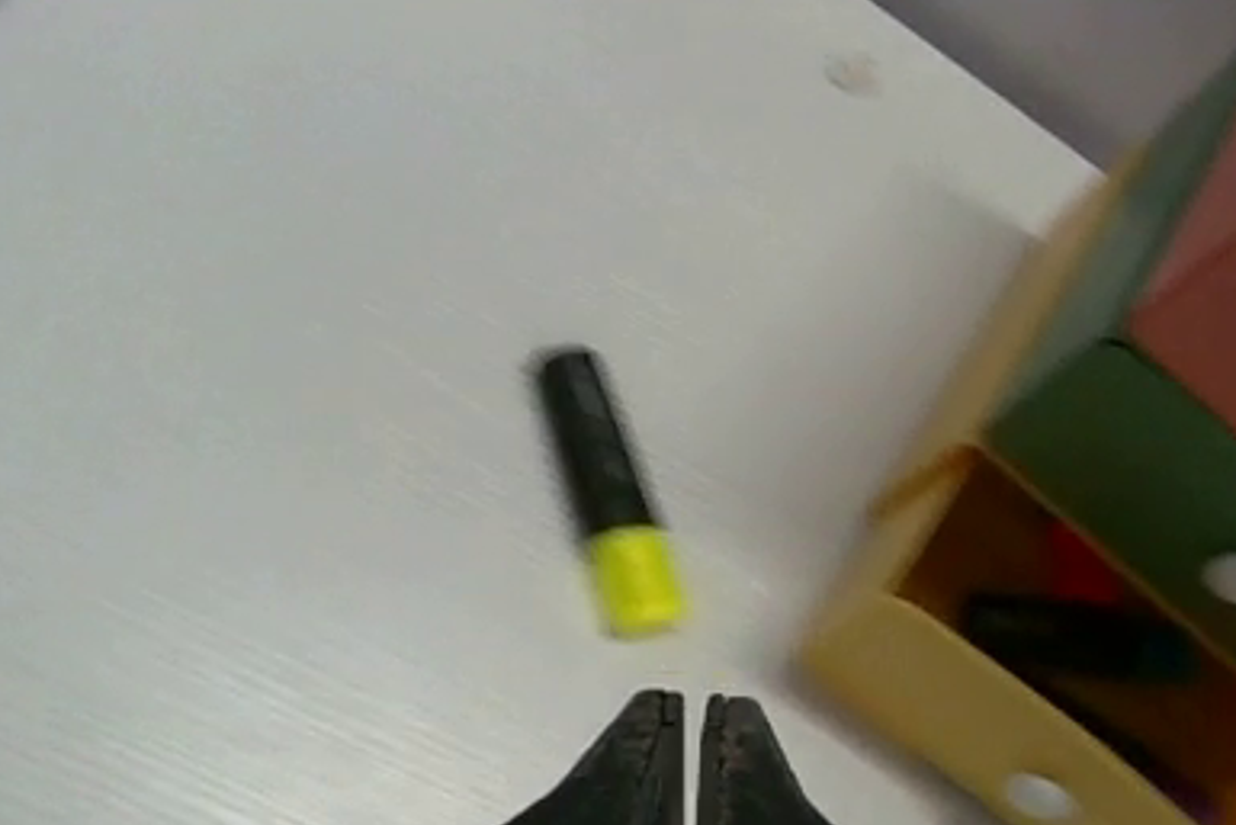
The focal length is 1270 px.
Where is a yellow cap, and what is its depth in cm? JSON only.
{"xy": [640, 585], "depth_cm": 42.1}
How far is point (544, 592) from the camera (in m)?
0.422
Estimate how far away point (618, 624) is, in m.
0.428
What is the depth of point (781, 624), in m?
0.458
